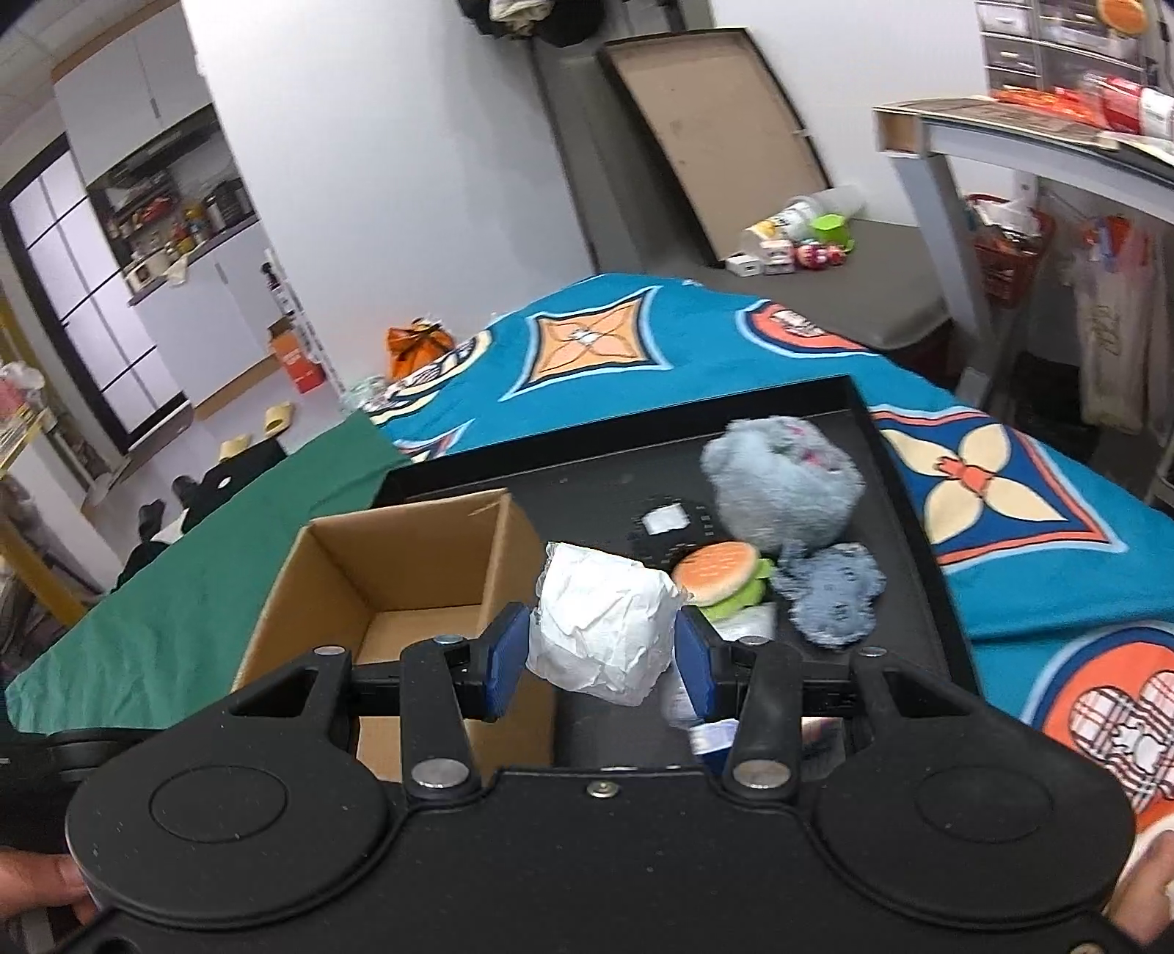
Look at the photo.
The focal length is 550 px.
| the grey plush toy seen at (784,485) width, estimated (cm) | 9 |
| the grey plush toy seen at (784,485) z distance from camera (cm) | 29 |
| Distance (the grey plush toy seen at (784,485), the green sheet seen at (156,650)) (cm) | 63 |
